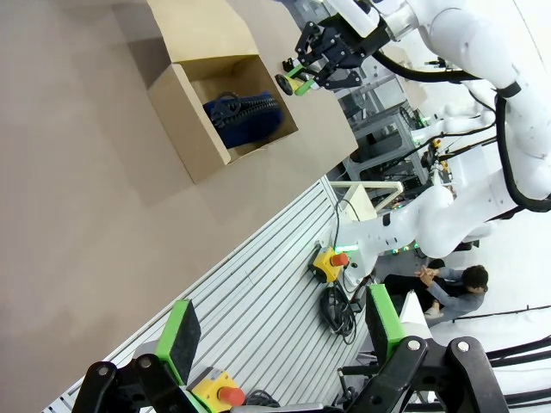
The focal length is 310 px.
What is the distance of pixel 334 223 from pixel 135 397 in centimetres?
99.5

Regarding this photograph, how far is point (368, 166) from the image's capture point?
8.562ft

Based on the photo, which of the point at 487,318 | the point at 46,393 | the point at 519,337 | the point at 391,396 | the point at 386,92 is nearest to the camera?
the point at 391,396

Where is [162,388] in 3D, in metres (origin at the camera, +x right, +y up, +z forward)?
(-0.035, -0.054, 0.080)

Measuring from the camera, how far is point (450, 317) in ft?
7.66

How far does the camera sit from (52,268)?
307 mm

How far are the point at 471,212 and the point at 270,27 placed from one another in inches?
30.00

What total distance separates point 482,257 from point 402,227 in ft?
8.13

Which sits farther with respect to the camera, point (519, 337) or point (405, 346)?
point (519, 337)

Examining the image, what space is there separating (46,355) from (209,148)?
367 millimetres

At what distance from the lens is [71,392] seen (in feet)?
1.21

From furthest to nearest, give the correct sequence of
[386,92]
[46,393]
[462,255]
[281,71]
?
[386,92] > [462,255] > [281,71] > [46,393]

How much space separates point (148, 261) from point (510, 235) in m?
3.25

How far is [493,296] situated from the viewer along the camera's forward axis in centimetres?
234.3

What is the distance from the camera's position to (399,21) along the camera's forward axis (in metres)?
0.38

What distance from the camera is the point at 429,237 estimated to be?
0.78 meters

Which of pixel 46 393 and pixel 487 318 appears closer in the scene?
pixel 46 393

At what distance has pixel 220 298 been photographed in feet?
2.13

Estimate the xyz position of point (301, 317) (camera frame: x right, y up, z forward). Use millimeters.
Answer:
(68, -290, 825)

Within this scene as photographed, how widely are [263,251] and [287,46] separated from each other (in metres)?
0.61

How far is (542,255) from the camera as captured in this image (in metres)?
2.13

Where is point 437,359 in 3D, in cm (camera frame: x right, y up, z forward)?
(5.4, -5.0, 8.7)

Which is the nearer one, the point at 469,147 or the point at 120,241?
the point at 120,241
